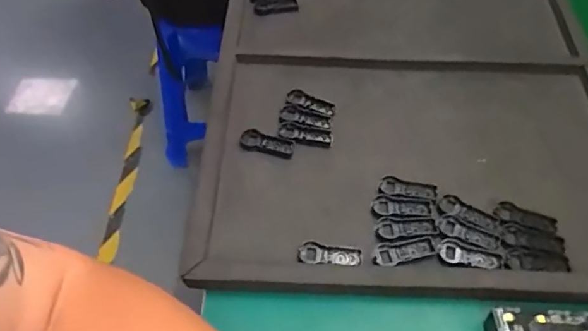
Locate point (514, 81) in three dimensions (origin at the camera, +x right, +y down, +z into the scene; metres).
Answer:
(0.242, -0.092, 0.548)

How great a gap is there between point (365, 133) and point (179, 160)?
1.031 meters

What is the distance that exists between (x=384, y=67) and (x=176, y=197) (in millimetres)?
1075

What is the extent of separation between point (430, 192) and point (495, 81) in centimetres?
17.5

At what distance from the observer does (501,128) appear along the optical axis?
51.4cm

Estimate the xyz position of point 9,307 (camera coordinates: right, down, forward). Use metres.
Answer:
(-0.178, 0.089, 0.313)

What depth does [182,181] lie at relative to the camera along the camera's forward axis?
1499 mm

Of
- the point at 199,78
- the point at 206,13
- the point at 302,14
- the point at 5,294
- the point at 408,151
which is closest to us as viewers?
the point at 5,294

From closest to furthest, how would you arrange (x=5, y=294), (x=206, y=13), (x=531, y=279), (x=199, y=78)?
(x=5, y=294) → (x=531, y=279) → (x=206, y=13) → (x=199, y=78)

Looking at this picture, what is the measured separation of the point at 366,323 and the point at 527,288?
0.445 feet

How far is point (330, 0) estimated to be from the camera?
2.018 feet

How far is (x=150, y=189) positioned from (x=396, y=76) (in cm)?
114.6

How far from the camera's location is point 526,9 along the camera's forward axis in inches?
25.02

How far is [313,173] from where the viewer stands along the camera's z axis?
48.2cm

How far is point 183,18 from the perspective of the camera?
1119 mm

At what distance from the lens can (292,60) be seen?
22.48 inches

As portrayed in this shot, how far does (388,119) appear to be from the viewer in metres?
0.531

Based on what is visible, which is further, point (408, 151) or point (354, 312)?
point (408, 151)

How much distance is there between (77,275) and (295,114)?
268mm

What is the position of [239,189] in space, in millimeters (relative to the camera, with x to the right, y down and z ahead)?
(-52, 22, 468)

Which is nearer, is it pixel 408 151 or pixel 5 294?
pixel 5 294

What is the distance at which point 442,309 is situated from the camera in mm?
417
